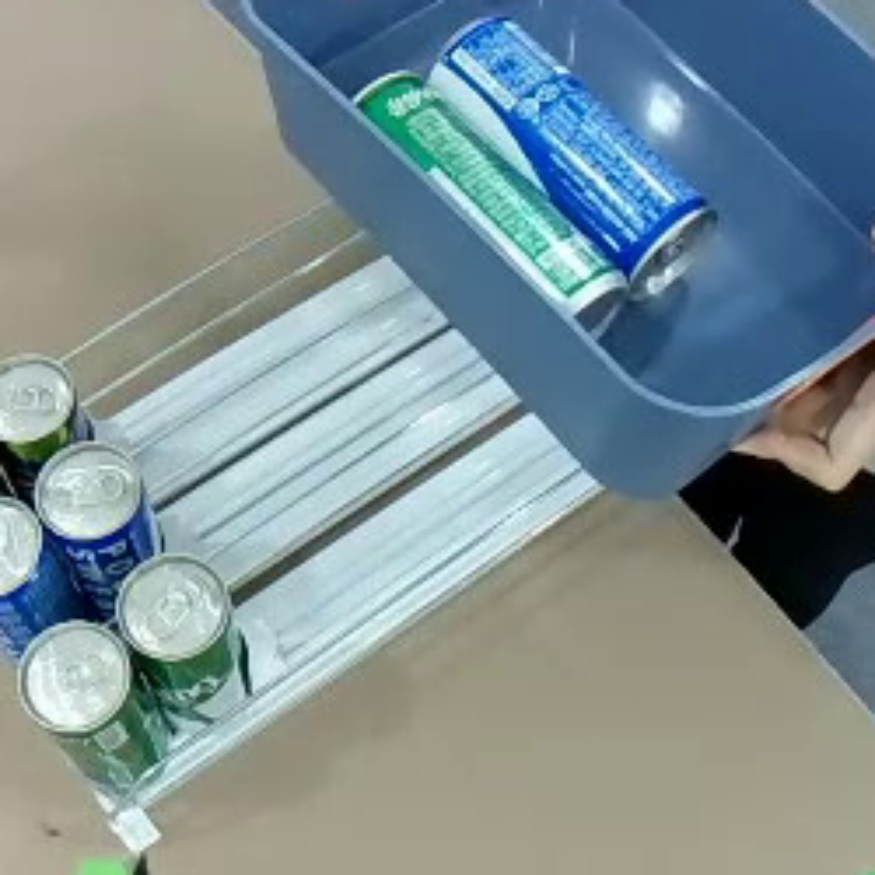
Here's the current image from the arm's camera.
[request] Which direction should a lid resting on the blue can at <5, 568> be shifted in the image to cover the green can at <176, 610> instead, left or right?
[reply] Right
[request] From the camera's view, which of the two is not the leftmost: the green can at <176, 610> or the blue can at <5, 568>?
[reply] The green can
